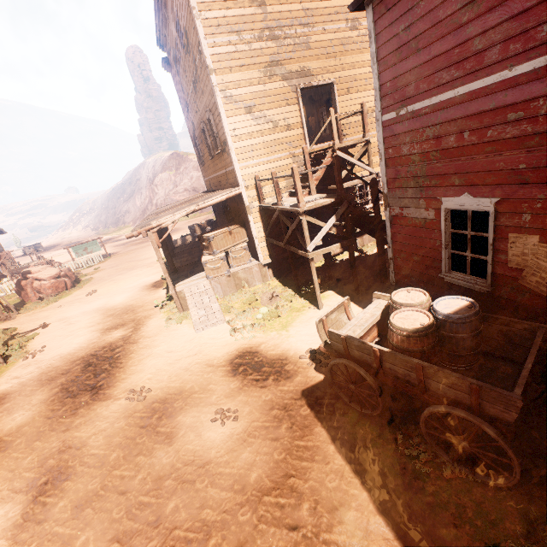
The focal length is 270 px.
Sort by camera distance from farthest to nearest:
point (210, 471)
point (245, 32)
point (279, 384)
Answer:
point (245, 32) → point (279, 384) → point (210, 471)

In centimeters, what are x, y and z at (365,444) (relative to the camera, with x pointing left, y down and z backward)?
(-156, 289, -463)

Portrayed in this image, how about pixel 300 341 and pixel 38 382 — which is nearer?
pixel 300 341

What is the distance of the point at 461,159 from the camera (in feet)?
15.2

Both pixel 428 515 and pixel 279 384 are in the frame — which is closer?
pixel 428 515

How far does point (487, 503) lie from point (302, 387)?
11.1ft

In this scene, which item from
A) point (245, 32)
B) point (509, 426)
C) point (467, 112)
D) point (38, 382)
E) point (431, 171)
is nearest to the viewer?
point (509, 426)

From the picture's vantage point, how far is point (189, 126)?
17.7 meters

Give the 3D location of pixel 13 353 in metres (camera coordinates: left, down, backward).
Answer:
(10.74, 3.30, -11.29)

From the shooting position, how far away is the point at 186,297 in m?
10.8

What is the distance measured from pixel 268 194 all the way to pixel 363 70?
6506 mm

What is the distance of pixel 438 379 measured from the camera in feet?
12.2

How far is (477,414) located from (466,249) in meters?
3.29

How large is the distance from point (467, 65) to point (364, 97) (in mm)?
8859

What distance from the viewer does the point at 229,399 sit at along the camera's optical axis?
6.30m

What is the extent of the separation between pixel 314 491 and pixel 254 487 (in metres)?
0.97

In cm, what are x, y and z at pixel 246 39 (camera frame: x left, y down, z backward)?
(95, -823, -963)

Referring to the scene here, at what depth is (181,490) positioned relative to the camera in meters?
4.65

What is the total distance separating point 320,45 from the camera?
10531 mm

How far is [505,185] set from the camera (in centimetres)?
416

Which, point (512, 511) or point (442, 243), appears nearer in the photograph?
point (512, 511)

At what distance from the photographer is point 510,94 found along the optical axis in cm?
374

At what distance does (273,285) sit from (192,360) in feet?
16.1
